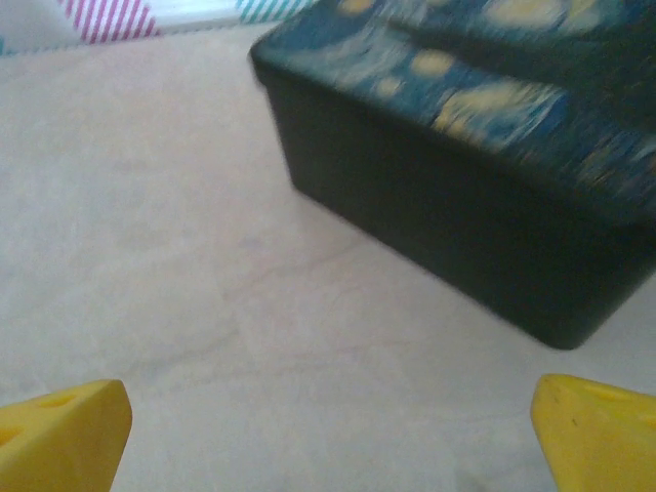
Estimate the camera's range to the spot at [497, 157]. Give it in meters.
0.123 m.

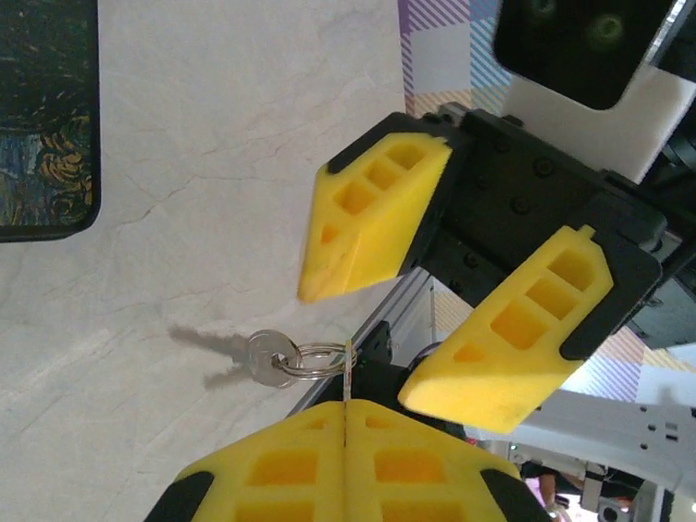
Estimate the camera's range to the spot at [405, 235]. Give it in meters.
0.147 m.

